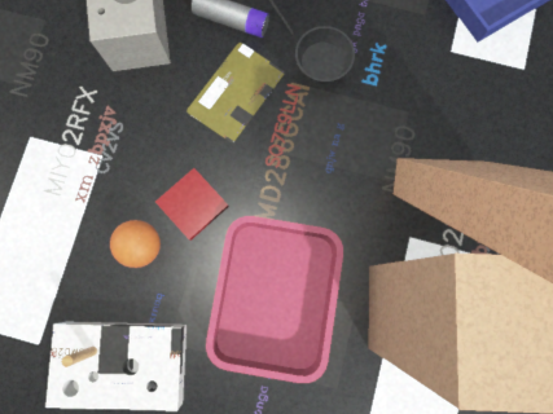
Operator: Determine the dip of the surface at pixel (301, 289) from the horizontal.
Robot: 0°
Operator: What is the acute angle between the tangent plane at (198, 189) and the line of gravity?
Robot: 90°
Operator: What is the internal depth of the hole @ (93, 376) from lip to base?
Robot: 0.9 cm
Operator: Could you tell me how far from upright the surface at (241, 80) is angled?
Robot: 90°
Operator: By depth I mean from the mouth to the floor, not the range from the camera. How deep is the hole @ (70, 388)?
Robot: 1.8 cm
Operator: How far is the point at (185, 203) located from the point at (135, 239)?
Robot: 5.7 cm
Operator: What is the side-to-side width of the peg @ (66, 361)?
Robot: 0.8 cm
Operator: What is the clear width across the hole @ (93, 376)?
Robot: 0.9 cm
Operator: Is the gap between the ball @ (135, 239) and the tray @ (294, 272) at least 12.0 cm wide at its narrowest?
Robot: no
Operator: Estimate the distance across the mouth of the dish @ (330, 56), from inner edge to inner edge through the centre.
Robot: 5.0 cm
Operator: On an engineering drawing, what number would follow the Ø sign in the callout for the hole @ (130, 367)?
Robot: 1.4 cm
